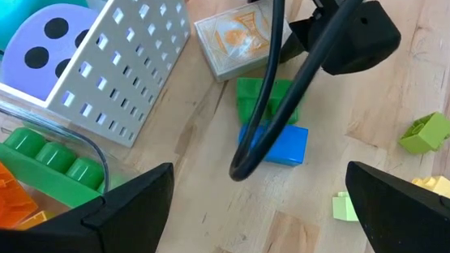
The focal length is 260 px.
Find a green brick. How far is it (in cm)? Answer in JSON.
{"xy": [430, 130], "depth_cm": 23.4}
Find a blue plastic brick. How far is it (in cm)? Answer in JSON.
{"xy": [286, 153], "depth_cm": 22.6}
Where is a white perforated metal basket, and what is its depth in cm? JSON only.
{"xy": [108, 87], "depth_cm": 18.2}
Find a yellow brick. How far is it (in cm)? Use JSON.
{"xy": [437, 184], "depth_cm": 22.2}
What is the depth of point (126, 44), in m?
0.183
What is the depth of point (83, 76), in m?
0.155
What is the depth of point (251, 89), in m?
0.245
